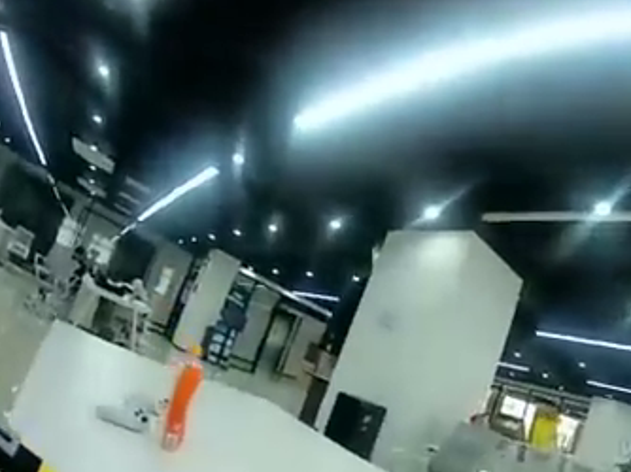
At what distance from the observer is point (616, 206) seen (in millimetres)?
2239

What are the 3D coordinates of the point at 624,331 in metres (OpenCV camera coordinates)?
(3.675, 1.028, 3.642)

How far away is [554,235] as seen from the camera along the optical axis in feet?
10.14

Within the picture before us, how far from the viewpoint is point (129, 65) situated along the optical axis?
3.63m

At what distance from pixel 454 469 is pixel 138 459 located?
6.928 ft

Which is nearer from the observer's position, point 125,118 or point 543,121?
point 543,121

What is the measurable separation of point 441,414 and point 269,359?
310.8 centimetres

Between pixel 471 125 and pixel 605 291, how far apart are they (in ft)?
7.87

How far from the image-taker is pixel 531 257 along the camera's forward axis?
11.607 feet

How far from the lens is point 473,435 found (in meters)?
2.13

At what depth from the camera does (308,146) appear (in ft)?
12.15

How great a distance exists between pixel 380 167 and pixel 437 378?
1.88 meters

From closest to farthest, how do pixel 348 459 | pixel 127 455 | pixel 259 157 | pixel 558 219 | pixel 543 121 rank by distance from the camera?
1. pixel 127 455
2. pixel 348 459
3. pixel 543 121
4. pixel 558 219
5. pixel 259 157

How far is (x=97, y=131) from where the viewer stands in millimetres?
5275

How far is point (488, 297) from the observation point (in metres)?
3.36

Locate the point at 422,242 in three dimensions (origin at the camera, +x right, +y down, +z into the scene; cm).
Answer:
(98.2, 5.2, 360.5)

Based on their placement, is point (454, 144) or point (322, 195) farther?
point (322, 195)

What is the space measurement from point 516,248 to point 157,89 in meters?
4.03

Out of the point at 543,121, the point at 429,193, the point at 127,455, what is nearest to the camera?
the point at 127,455

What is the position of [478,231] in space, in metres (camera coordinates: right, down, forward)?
(1.516, -0.074, 3.526)

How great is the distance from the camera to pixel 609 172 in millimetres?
2199

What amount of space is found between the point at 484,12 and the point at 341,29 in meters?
0.94

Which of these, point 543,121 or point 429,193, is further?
point 429,193
